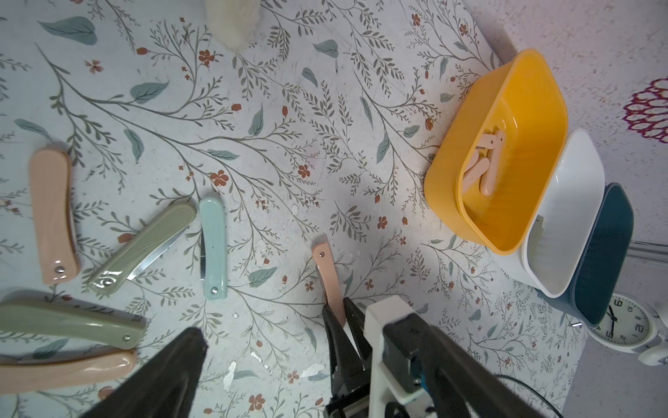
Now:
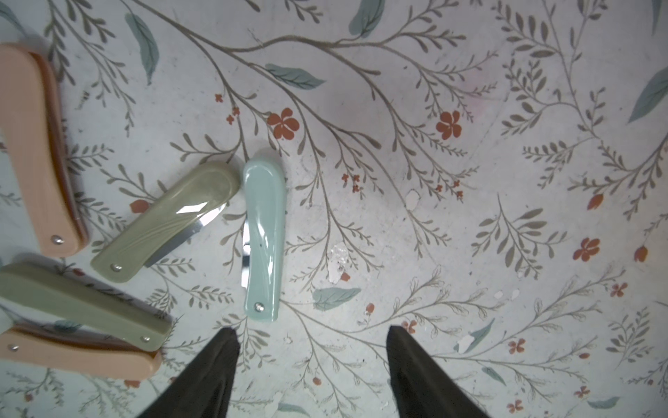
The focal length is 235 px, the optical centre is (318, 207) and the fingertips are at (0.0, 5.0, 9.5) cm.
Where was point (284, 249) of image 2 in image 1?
[227, 250]
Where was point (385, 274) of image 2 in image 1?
[289, 254]
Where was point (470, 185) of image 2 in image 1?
[321, 198]
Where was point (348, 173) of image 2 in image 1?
[258, 200]
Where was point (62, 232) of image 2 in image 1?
[65, 263]
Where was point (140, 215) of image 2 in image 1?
[125, 244]
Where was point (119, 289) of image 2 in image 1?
[102, 305]
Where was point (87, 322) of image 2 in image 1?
[76, 334]
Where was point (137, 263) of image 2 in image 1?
[124, 277]
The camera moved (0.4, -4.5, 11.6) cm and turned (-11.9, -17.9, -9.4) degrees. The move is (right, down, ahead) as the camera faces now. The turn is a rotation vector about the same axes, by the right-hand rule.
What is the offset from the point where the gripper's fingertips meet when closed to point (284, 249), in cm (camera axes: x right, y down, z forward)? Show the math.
In image 1: (227, 250)
Lens distortion: small
Corrected for the turn = (227, 250) rotated by (11.9, 17.9, 9.4) degrees = (304, 191)
Shift in y = 191 - 249 = -58 px
Pixels from centre = 191 - 207 = -16 px
Depth = (focal length × move down - pixels from centre × move ahead) / shift = (235 × (-4.5) - (-16) × 11.6) / (-58) = (-1057.5 - (-185.6)) / (-58) = -871.9 / (-58) = 15.0 cm
Right of the camera ≈ -2.2 cm
Down from the camera ≈ 2.5 cm
From the fingertips = (right, down, depth) - fingertips = (-2.2, 2.5, 15.0) - (0.0, 5.0, 9.5) = (-2.2, -2.5, 5.5) cm
Between the fingers? no
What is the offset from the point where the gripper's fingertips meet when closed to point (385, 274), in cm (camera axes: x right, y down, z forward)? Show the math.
In image 1: (289, 254)
Lens distortion: small
Corrected for the turn = (289, 254) rotated by (11.9, 17.9, 9.4) degrees = (360, 205)
Shift in y = 205 - 274 = -69 px
Pixels from centre = 205 - 207 = -2 px
Depth = (focal length × move down - pixels from centre × move ahead) / shift = (235 × (-4.5) - (-2) × 11.6) / (-69) = (-1057.5 - (-23.2)) / (-69) = -1034.3 / (-69) = 15.0 cm
Right of the camera ≈ 4.3 cm
Down from the camera ≈ 4.0 cm
From the fingertips = (right, down, depth) - fingertips = (4.3, 4.0, 15.0) - (0.0, 5.0, 9.5) = (4.3, -1.0, 5.5) cm
Between the fingers? no
